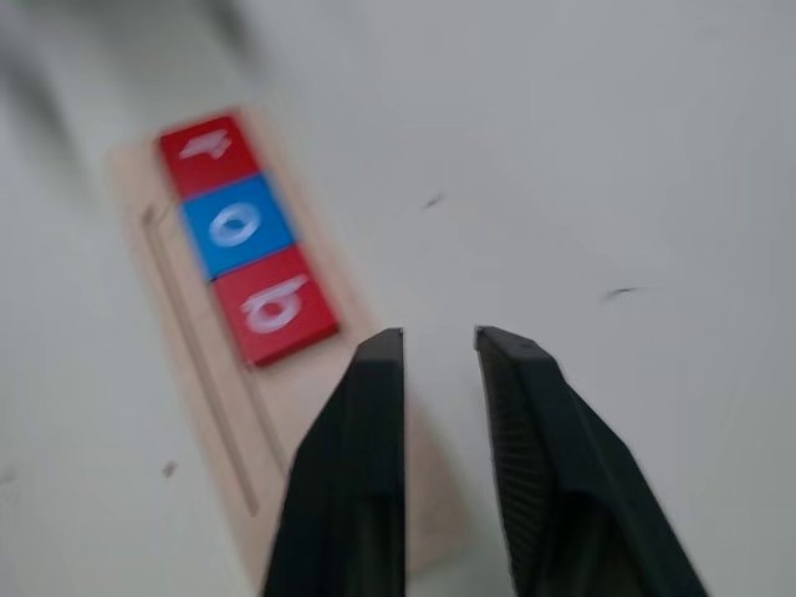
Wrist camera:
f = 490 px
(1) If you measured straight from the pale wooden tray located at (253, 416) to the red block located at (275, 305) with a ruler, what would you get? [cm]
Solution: Somewhere around 3.4 cm.
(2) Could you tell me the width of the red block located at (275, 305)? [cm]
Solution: Somewhere near 2.9 cm.
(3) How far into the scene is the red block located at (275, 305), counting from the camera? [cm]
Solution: Depth: 15.2 cm.
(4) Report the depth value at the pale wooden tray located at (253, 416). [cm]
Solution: It's about 14.6 cm away.
